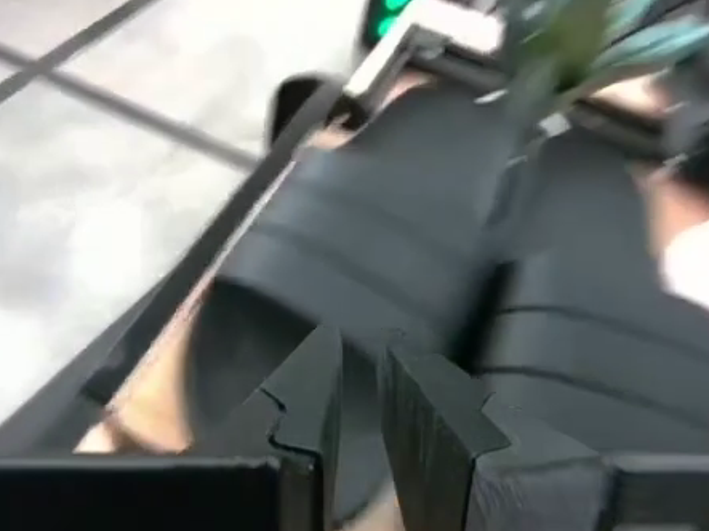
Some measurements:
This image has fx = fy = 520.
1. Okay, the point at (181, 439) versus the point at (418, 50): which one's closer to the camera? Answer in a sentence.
The point at (181, 439) is closest.
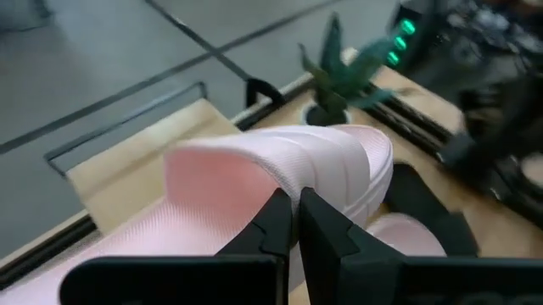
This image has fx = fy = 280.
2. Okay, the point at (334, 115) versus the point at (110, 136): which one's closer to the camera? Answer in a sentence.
The point at (334, 115) is closest.
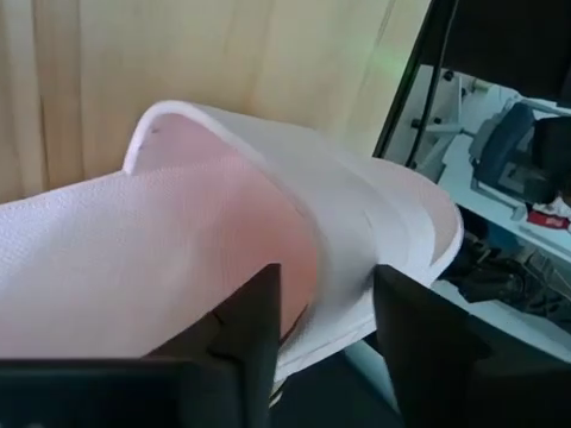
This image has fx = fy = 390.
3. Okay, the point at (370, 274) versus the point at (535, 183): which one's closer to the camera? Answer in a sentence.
The point at (370, 274) is closest.
